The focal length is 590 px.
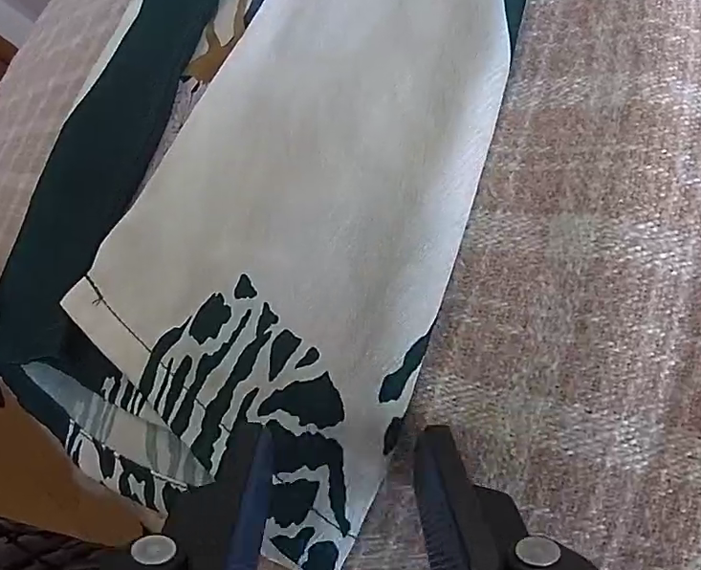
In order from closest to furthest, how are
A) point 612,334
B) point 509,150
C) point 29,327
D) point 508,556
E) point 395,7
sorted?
point 508,556 < point 612,334 < point 509,150 < point 395,7 < point 29,327

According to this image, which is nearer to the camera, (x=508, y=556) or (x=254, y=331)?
(x=508, y=556)

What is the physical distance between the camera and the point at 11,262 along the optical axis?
0.850ft

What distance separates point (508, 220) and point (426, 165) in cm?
2.8

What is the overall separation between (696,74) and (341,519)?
0.134 m

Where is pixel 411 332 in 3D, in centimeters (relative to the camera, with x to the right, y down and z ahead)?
(1.4, 1.1, 13.4)

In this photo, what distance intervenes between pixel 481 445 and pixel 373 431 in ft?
0.083

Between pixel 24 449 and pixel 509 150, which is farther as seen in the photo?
pixel 24 449

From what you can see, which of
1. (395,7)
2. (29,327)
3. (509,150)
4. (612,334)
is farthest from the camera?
(29,327)

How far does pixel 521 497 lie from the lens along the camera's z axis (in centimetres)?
10.9

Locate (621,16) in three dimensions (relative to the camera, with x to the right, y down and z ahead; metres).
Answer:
(0.072, -0.071, 0.132)

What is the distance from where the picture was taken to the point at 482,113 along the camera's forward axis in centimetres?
14.4

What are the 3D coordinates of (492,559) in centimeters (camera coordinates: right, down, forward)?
(2.1, 4.0, 7.7)

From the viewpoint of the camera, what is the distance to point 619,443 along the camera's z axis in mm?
103

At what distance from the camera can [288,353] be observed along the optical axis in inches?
5.87

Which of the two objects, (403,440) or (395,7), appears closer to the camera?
(403,440)

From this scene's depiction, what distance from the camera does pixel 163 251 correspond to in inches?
7.45

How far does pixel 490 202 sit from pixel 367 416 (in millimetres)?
58

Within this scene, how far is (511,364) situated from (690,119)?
70 millimetres

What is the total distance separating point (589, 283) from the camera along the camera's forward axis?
0.116 m

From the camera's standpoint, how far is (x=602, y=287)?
0.114 m

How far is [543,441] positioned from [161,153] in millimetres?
185

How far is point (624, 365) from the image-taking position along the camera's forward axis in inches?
4.20
